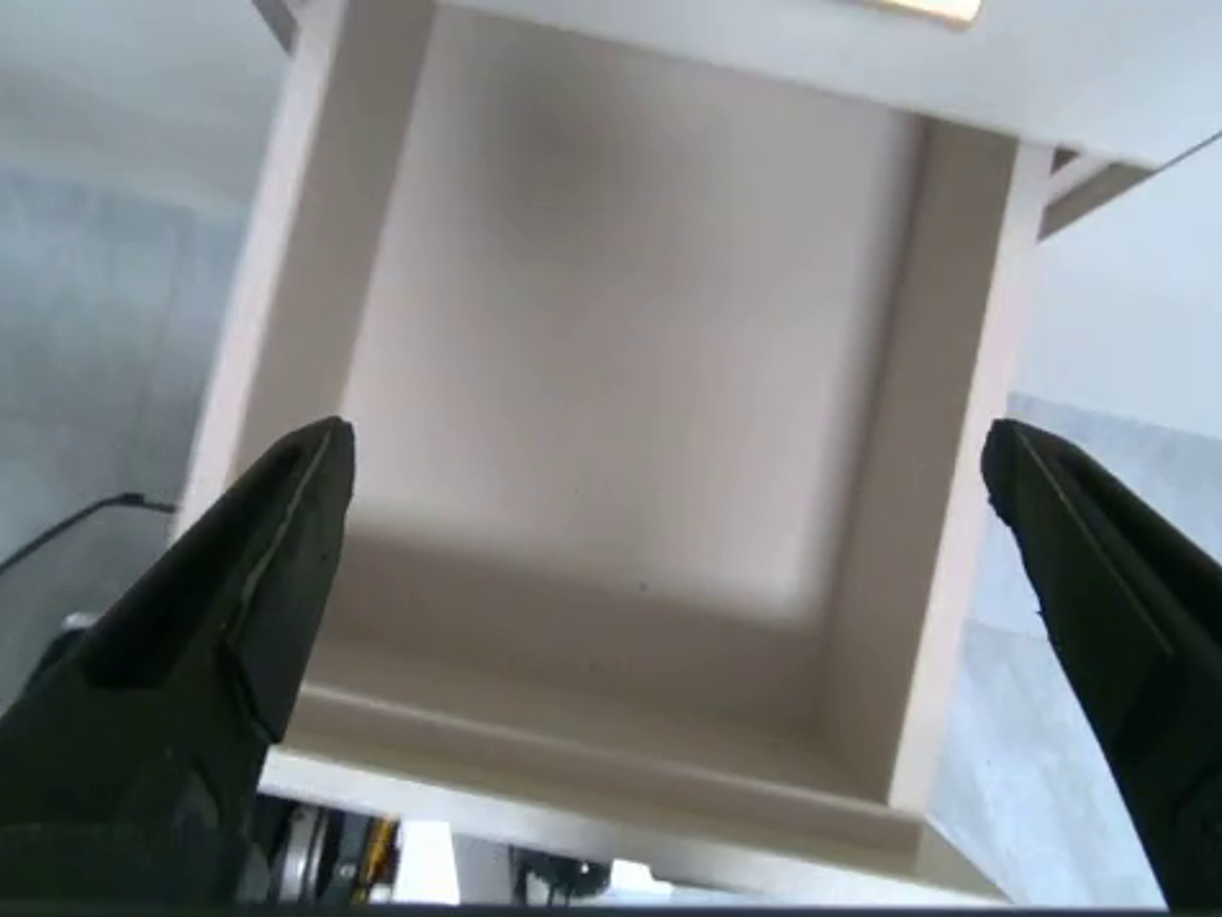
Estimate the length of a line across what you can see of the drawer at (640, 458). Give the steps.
Actual size: about 32.2 cm
Endpoints: (216, 368), (979, 531)
Size in pixels = sqrt((979 - 216)^2 + (531 - 368)^2) = 780 px
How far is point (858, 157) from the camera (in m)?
0.481
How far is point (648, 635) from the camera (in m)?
0.485
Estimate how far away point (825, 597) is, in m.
0.480
